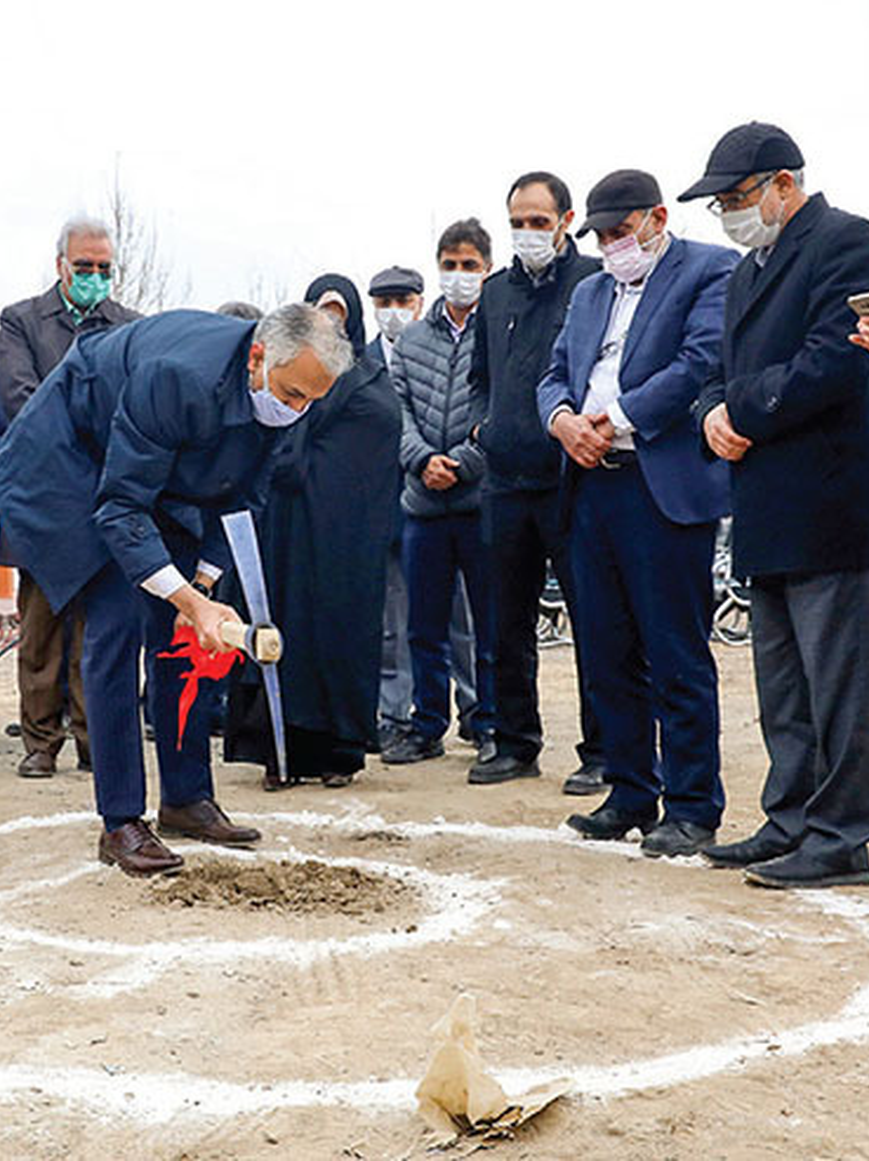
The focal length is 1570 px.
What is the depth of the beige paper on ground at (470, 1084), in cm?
266.4
